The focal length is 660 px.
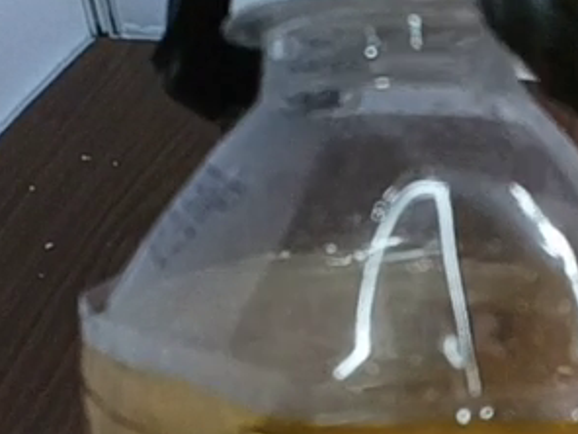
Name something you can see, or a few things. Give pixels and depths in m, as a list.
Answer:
- amber bottle (401, 343): 0.051 m

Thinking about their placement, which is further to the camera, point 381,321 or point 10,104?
point 10,104

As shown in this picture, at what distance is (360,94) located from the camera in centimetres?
6.8

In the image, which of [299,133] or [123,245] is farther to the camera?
[123,245]

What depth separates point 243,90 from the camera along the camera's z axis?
9.1 centimetres

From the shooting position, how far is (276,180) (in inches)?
2.43

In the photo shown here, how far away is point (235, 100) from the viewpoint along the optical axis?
9.1cm

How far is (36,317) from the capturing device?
470 mm

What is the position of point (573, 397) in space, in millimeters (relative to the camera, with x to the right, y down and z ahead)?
(23, 15, 49)

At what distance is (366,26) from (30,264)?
0.50m

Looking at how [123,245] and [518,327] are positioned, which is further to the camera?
[123,245]

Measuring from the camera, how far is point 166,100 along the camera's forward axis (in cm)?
66.1

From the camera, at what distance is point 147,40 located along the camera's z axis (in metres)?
0.76

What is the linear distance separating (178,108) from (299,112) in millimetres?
594

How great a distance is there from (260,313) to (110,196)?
1.736ft

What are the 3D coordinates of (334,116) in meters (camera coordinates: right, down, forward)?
(0.005, -0.010, 0.067)

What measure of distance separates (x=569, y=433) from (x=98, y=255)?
19.48 inches

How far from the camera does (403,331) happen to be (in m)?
0.05
